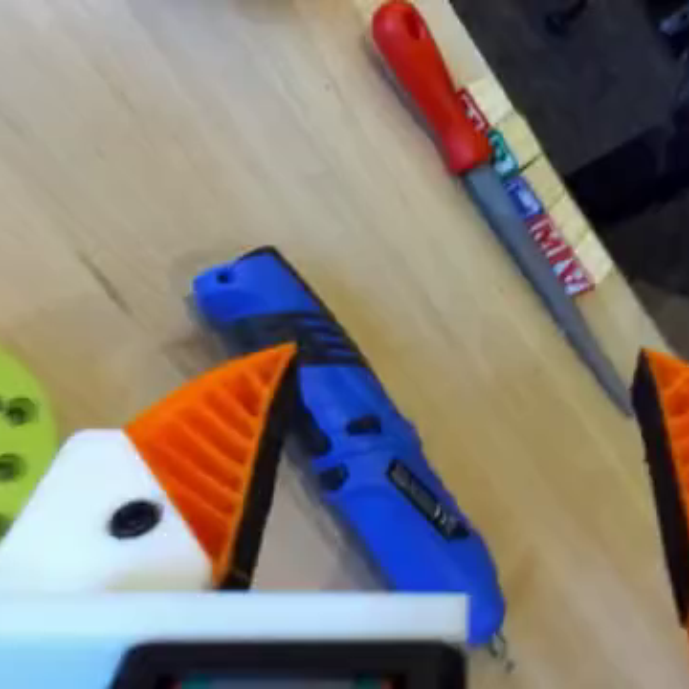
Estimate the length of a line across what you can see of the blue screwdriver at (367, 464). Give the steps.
Real size: about 19.5 cm
Endpoints: (233, 260), (485, 642)
Size in the image = sqrt((485 - 233)^2 + (642 - 260)^2) = 458 px
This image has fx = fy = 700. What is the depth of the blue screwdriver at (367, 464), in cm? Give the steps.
Depth = focal length * real size / size in the image = 700 * 19.5 / 458 = 29.8 cm
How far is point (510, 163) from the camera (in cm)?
43.9
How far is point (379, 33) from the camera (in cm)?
39.9
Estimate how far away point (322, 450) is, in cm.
29.4
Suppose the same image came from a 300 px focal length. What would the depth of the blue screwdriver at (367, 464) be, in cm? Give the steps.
Depth = focal length * real size / size in the image = 300 * 19.5 / 458 = 12.8 cm
